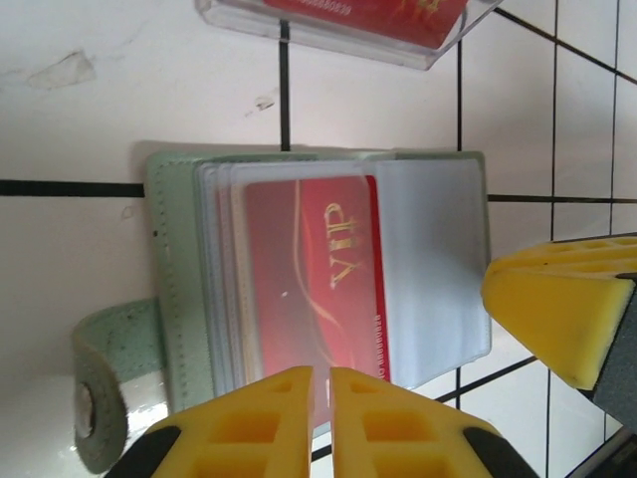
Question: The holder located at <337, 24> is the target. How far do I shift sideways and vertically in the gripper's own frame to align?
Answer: Move the gripper 0.6 cm to the right and 7.9 cm up.

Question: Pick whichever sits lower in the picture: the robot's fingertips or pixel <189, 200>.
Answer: In the picture, the robot's fingertips appear lower than pixel <189, 200>.

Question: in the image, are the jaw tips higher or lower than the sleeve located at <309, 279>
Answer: The jaw tips are lower in the image.

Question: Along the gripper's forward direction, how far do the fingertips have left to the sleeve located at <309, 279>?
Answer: It's 4.6 cm.

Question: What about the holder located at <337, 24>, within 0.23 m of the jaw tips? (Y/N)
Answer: Y

